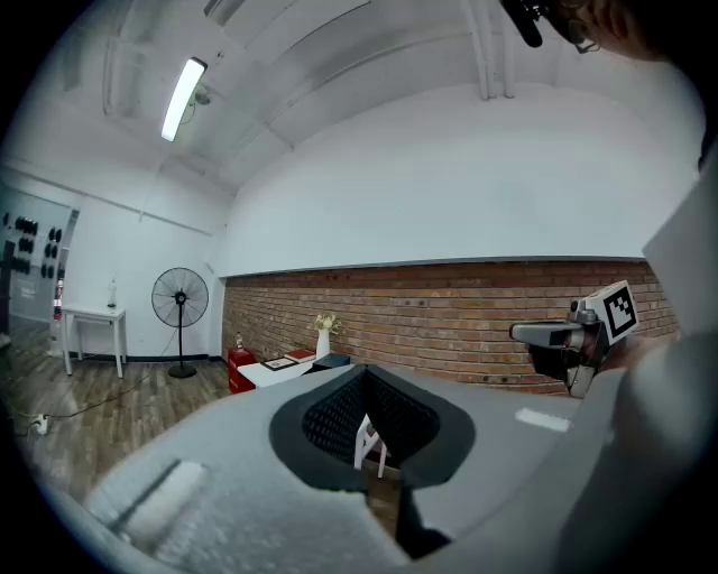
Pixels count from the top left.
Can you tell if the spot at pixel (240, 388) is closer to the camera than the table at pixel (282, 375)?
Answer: Nope.
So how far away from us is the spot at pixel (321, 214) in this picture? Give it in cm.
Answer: 129.9 cm.
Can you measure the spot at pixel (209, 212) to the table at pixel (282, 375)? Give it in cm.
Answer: 311.6 cm.
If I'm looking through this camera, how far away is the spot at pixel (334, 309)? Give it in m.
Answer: 1.269 m.
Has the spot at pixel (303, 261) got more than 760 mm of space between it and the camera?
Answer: Yep.
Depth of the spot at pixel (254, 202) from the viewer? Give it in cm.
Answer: 206.3 cm.
